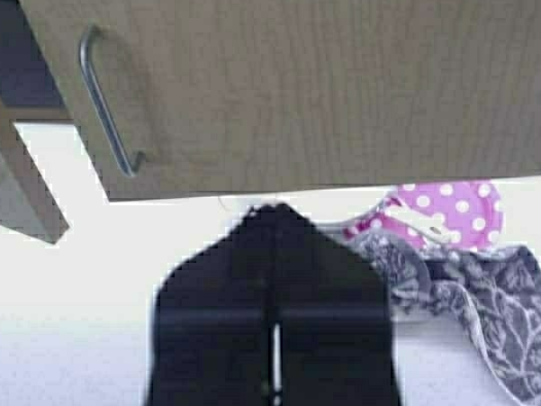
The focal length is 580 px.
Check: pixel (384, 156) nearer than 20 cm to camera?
No.
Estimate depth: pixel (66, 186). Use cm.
93.9
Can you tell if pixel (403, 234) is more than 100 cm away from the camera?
No.
